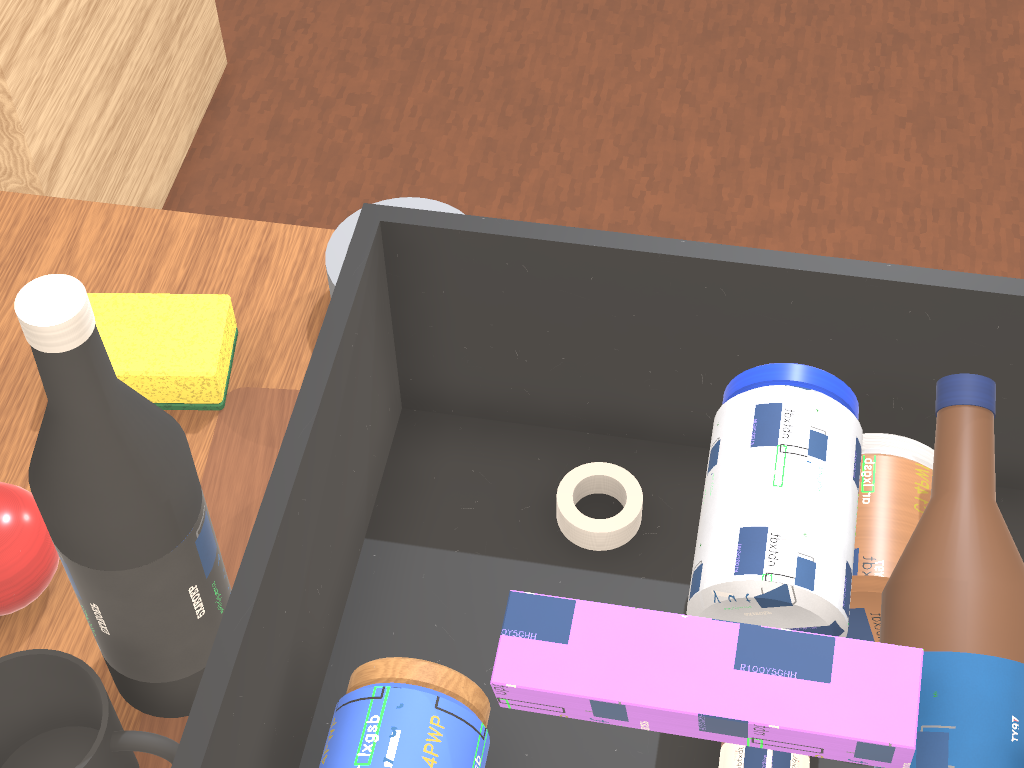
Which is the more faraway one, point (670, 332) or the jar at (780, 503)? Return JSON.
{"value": "point (670, 332)"}

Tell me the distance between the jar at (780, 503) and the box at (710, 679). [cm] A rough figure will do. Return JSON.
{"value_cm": 11}

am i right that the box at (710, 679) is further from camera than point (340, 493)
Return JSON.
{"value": false}

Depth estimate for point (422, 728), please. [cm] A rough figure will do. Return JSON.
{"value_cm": 78}

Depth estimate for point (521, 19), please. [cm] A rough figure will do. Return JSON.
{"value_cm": 260}

